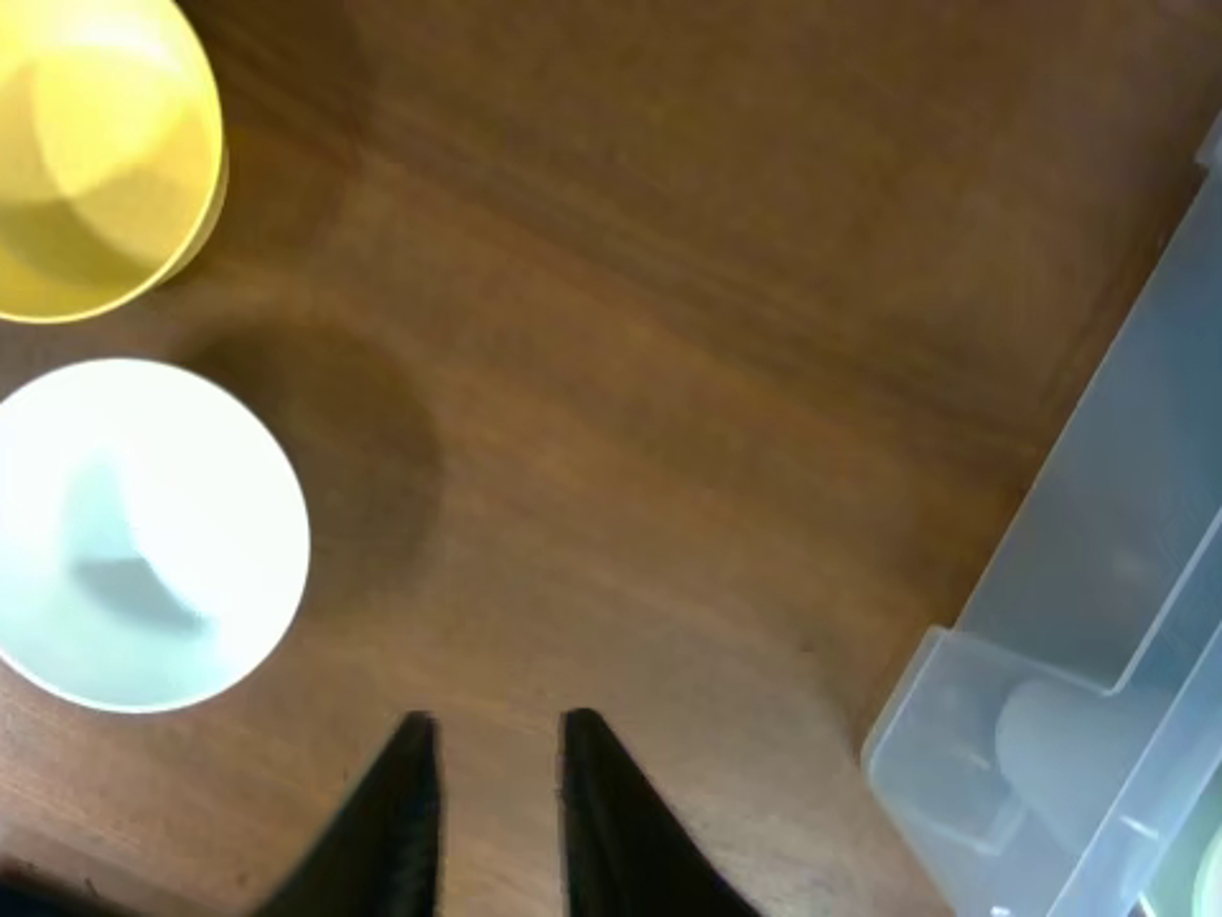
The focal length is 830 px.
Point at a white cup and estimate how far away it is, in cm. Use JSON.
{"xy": [126, 500], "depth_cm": 31.6}
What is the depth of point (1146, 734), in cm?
20.6
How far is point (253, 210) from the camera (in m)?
0.310
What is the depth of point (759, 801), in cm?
33.9
